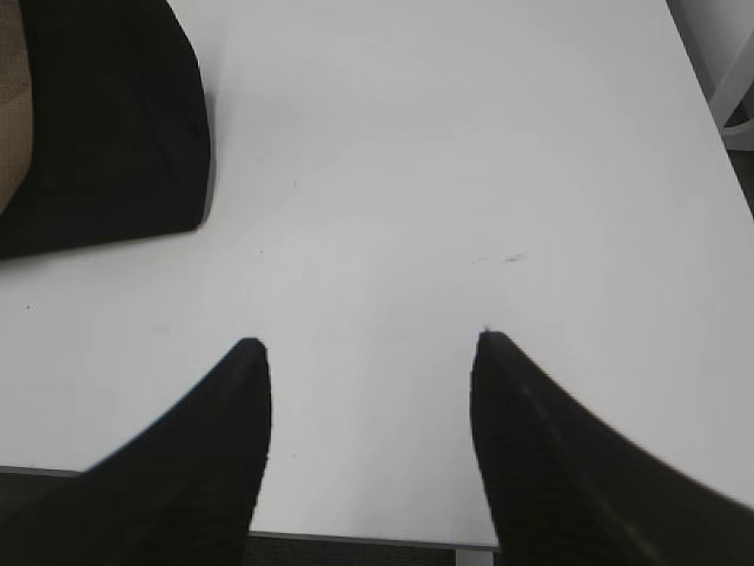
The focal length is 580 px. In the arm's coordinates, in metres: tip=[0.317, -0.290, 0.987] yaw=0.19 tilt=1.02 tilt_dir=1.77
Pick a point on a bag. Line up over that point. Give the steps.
Bag: at (106, 118)
Going straight down, the gripper lands at: (377, 545)
Error right in the picture ≈ -0.160 m
Error up in the picture ≈ 0.227 m
Picture right, in the arm's axes = (cos(yaw), sin(yaw)) = (cos(0.19), sin(0.19)) = (0.982, 0.189)
Picture up, in the arm's axes = (-sin(yaw), cos(yaw)) = (-0.189, 0.982)
Move = error right · picture right + error up · picture up = -0.160 · (0.982, 0.189) + 0.227 · (-0.189, 0.982) = (-0.200, 0.193) m
Target = tip + move = (0.317, -0.290) + (-0.200, 0.193) = (0.117, -0.097) m
Length of the move = √((-0.200)² + 0.193²) = 0.278 m
Already lined up (within 0.02 m)? 0.278 ≥ 0.02, so no
